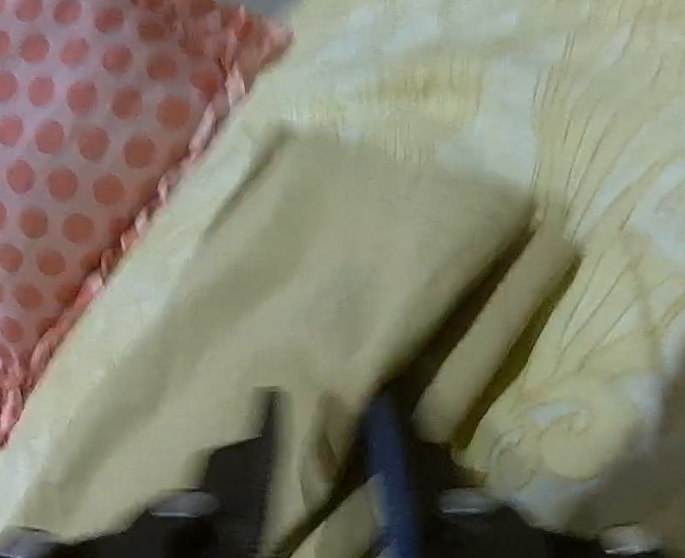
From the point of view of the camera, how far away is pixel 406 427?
105 mm

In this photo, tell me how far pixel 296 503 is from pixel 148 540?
6.0 cm

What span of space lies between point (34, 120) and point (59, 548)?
1.414 ft

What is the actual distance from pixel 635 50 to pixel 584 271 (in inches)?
3.29

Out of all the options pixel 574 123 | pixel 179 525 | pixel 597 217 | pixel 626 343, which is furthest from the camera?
pixel 574 123

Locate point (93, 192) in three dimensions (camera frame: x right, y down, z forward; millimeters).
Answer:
(-212, -74, 416)

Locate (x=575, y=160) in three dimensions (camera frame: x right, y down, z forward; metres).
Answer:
(0.066, -0.033, 0.137)

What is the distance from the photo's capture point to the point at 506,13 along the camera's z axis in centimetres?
20.6

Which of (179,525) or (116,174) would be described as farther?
(116,174)

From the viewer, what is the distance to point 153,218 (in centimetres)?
43.3

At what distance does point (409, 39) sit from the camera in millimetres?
260

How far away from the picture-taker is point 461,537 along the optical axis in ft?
0.244

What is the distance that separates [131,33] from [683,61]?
0.430 m

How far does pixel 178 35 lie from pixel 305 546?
45.8cm

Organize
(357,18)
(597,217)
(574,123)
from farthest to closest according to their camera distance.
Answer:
(357,18) > (574,123) > (597,217)

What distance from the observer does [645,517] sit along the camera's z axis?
0.085 metres

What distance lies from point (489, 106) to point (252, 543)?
163mm

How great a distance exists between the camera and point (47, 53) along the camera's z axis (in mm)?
386

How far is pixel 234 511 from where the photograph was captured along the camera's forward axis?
0.269 feet

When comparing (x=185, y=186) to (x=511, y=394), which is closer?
(x=511, y=394)

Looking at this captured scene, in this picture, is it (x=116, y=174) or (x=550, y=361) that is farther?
(x=116, y=174)

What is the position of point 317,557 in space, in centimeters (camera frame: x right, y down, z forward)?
(-0.6, 6.8, 11.8)

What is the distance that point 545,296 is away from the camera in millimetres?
121
